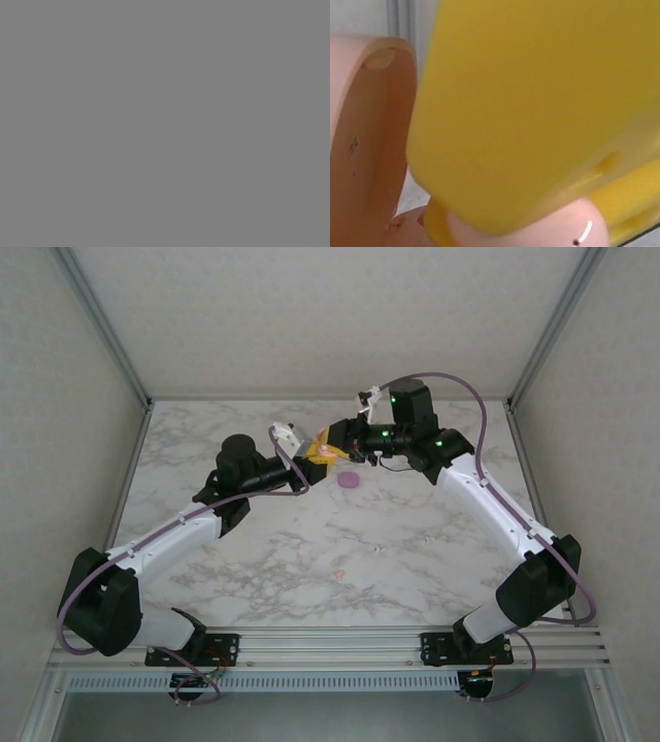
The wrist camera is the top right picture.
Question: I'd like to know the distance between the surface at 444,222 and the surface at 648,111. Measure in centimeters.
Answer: 3.2

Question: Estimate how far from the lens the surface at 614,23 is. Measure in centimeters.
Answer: 4.3

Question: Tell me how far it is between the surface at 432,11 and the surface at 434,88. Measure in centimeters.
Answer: 78.5

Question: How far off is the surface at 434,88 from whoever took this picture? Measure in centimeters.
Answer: 4.9

